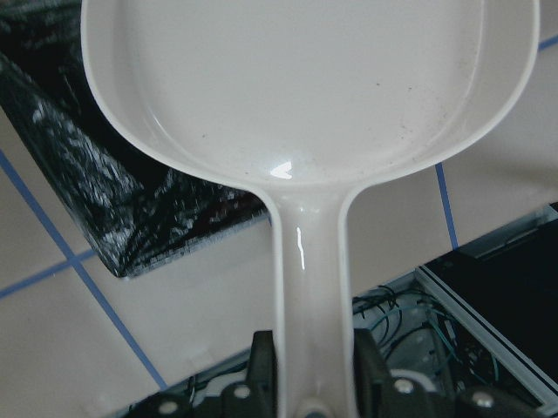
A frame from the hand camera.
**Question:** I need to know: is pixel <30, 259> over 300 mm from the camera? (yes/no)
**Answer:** Yes

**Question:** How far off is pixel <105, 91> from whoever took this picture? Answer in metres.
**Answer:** About 0.191 m

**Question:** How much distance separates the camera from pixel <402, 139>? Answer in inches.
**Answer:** About 8.7 in

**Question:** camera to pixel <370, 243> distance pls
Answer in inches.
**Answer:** About 22.4 in

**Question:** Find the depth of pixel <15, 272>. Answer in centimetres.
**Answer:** About 47.2 cm

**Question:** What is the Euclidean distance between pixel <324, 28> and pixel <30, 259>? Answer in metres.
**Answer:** About 0.430 m

